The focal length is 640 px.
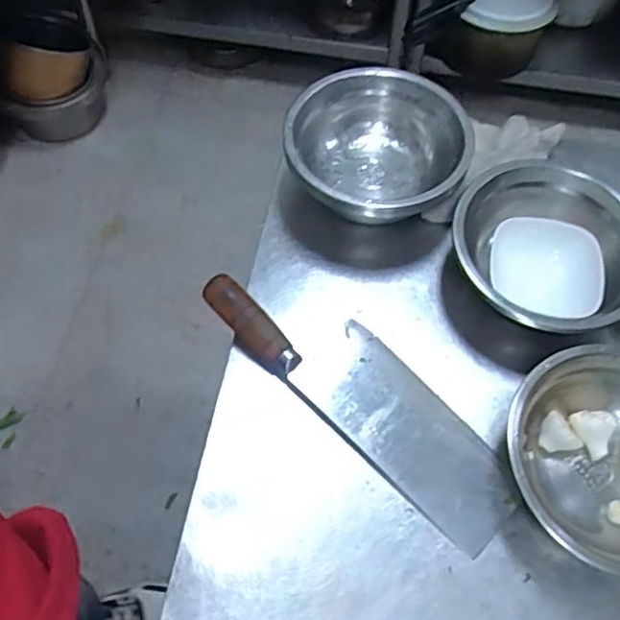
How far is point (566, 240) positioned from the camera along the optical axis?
587mm

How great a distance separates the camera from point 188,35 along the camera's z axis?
5.840 ft

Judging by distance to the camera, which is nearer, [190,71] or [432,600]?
[432,600]

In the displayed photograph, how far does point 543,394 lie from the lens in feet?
1.745

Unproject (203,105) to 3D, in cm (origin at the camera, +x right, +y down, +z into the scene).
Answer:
(-29.3, -56.7, 177.5)

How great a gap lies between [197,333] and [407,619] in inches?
42.56

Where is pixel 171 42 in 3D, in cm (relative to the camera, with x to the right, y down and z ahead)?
(-39.0, -75.1, 180.4)

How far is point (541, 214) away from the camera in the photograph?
1.962ft

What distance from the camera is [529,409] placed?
517mm

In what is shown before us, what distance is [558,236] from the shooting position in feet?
1.932

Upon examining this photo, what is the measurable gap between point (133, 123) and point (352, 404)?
1484 mm

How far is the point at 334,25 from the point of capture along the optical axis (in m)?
1.785

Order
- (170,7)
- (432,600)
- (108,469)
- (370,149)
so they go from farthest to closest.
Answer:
(170,7), (108,469), (370,149), (432,600)

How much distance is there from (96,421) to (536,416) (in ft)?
3.437

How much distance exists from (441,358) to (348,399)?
0.099 metres

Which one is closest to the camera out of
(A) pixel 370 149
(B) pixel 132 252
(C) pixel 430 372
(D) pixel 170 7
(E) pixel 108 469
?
(C) pixel 430 372

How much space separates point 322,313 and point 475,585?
10.03 inches

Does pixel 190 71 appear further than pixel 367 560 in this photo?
Yes

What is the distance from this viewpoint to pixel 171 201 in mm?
1707

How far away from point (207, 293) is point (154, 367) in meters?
0.914

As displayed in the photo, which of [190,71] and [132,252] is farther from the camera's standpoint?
[190,71]

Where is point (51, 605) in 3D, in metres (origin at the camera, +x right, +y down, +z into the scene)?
(-0.137, 0.156, 0.340)

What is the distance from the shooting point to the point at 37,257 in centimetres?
159.3
